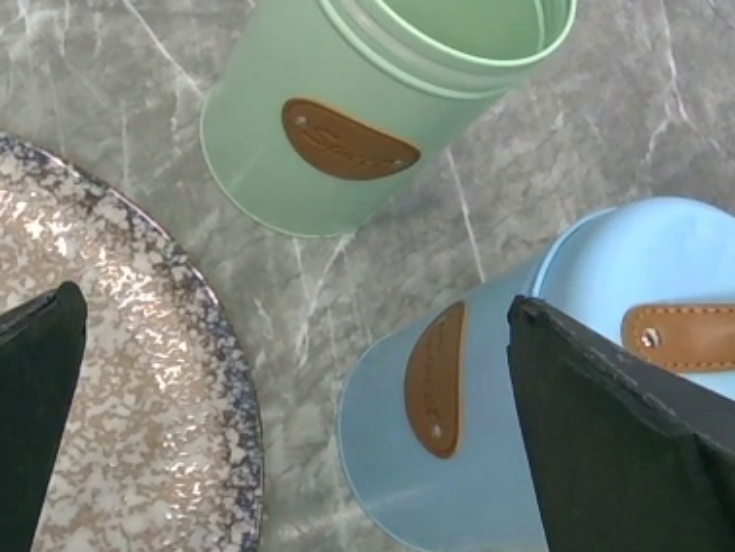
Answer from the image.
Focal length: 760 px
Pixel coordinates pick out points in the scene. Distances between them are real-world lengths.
From the spot at x=568, y=451, how far is the spot at x=168, y=378?
Answer:
About 22.7cm
Please tell me the depth of the spot at x=537, y=170 as seen from the camera.
Answer:
About 46.4cm
How far back from the lens is the spot at x=140, y=76?
Answer:
About 36.3cm
how about the spot at x=485, y=290, is it farther than 10cm from the camera
Answer:
Yes
From where this photo was taken, how far away is the spot at x=168, y=378?
Answer:
About 31.3cm
How far is the spot at x=393, y=259 from me, looking through this camera?
Answer:
About 39.5cm
Find the depth of the spot at x=568, y=451.
Answer:
About 11.6cm
